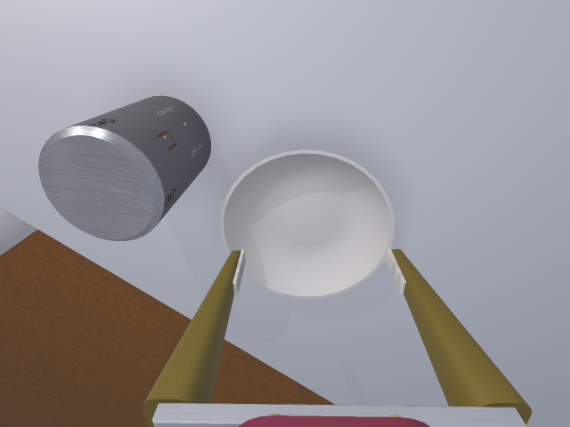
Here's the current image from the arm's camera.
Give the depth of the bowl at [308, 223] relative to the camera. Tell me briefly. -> Its depth is about 310 mm.
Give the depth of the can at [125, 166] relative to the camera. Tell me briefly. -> Its depth is about 179 mm.
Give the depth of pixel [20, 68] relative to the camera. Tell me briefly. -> Its depth is about 265 mm.
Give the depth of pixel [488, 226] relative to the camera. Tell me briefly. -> Its depth is about 301 mm.
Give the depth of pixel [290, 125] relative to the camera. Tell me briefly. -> Its depth is about 270 mm.
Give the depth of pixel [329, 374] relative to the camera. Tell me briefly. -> Its depth is about 420 mm.
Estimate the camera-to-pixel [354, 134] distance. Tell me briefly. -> Roughly 270 mm from the viewpoint.
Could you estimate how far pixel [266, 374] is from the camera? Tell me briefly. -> It's roughly 1384 mm from the lens.
